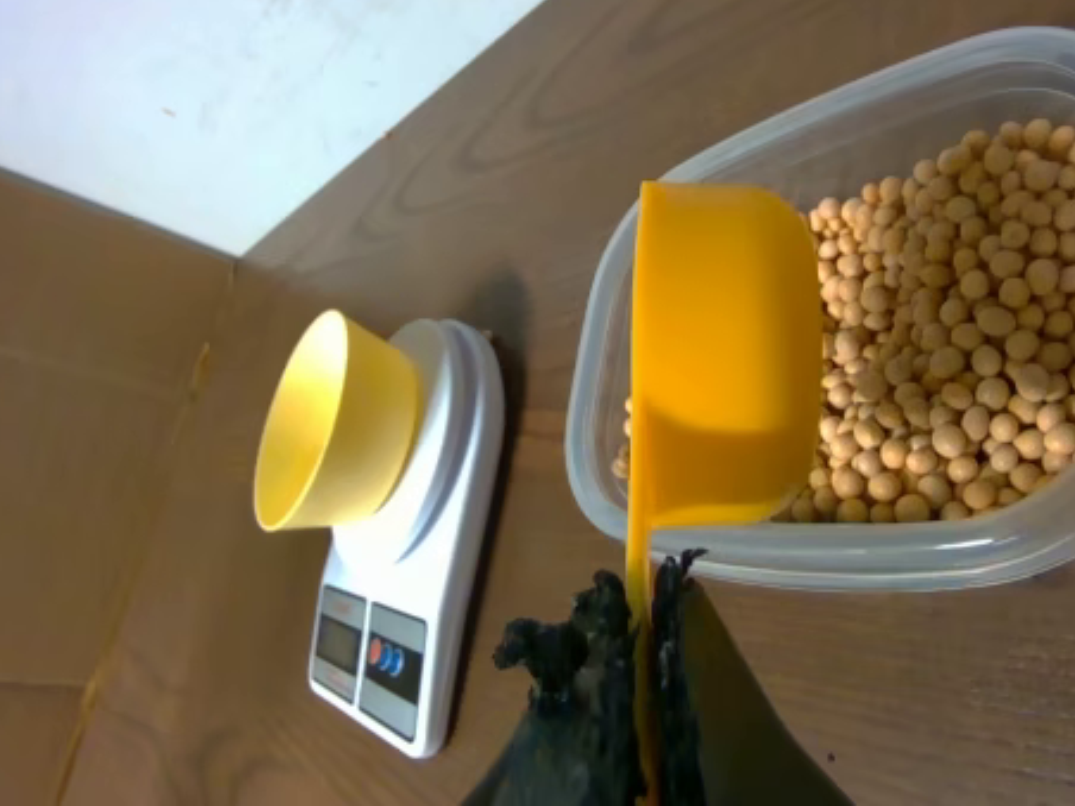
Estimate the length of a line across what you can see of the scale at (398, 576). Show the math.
Physical size ~ 21.2 cm
Edge pixels: (370, 729), (447, 323)
Size in pixels = sqrt((447 - 370)**2 + (729 - 323)**2) = 413 px
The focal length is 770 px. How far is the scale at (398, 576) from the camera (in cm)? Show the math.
Distance from the camera = focal length * physical size / size in pixels = 770 * 21.2 / 413 = 39.5 cm
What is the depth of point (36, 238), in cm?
97.9
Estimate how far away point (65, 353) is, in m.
0.981
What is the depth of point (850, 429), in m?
0.184
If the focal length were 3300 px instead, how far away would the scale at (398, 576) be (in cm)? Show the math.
Distance from the camera = focal length * physical size / size in pixels = 3300 * 21.2 / 413 = 169.4 cm
